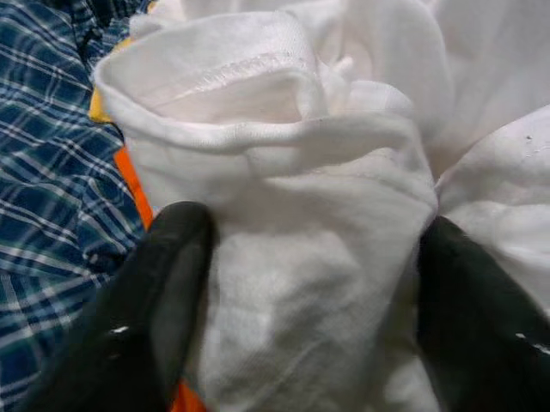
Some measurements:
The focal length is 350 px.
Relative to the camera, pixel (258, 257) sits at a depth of 8.2 cm.
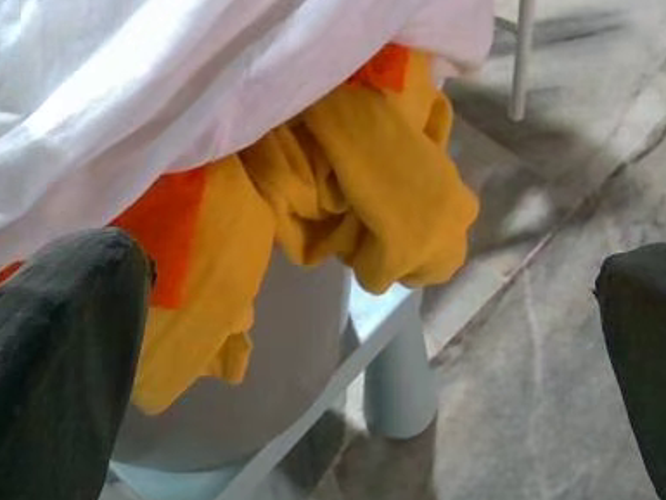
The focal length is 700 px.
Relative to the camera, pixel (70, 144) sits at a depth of 17.5 cm.
